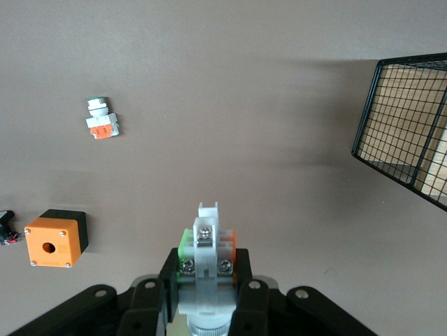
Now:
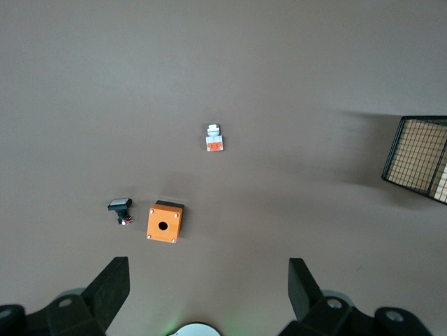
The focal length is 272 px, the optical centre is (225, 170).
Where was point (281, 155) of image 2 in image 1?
[205, 134]
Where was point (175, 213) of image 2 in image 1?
[61, 231]
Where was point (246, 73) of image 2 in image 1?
[132, 12]
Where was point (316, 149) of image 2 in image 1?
[254, 121]
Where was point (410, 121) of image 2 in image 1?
[389, 67]
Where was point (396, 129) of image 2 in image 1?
[370, 82]
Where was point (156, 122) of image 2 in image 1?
[16, 102]
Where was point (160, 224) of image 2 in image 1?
[44, 246]
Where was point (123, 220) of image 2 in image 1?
[6, 240]
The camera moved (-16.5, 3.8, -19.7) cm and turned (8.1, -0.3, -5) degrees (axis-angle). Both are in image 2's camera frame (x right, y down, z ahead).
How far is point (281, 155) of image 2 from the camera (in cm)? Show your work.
Same point in image 1: (205, 134)
Lens distortion: small
Without the rotation = (205, 134) rotated by (-8.1, 0.3, 5) degrees = (208, 171)
Shift in x = 208 - 281 = -73 px
Pixels from centre = 208 - 225 = -17 px
Depth = (focal length * move right - pixels from centre * move ahead) / shift = (272 * (-16.5) - (-17) * (-19.7)) / (-73) = (-4488 - 334.9) / (-73) = -4822.9 / (-73) = 66.1 cm
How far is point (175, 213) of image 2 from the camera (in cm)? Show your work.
Same point in image 1: (61, 231)
Lens distortion: small
Without the rotation = (61, 231) rotated by (-8.1, 0.3, 5) degrees = (50, 257)
Shift in x = 50 - 175 = -125 px
Pixels from centre = 50 - 225 = -175 px
Depth = (focal length * move right - pixels from centre * move ahead) / shift = (272 * (-16.5) - (-175) * (-19.7)) / (-125) = (-4488 - 3447.5) / (-125) = -7935.5 / (-125) = 63.5 cm
